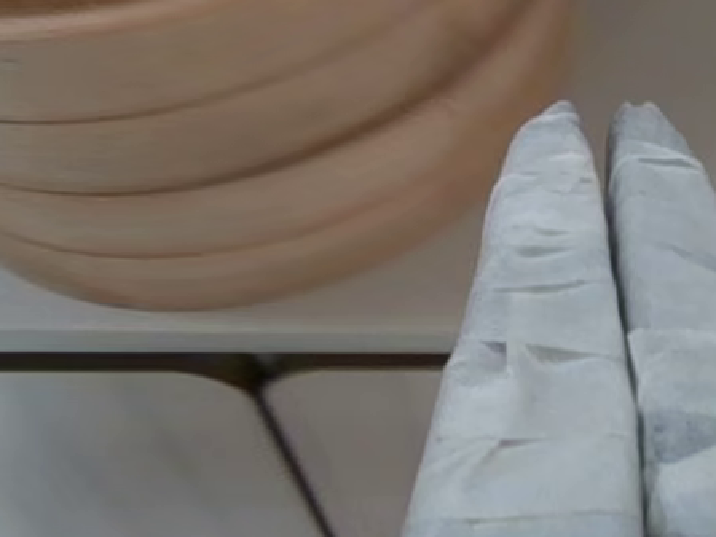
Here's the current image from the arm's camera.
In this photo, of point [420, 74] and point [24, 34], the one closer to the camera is point [24, 34].
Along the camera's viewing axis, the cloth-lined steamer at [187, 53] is 27.0 cm out.
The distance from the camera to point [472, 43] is 31.7 cm.
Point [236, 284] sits 35.5 cm from the camera.
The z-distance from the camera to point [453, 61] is 31.6 cm.
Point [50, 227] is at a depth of 34.2 cm.
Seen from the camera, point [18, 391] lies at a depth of 40.9 cm.
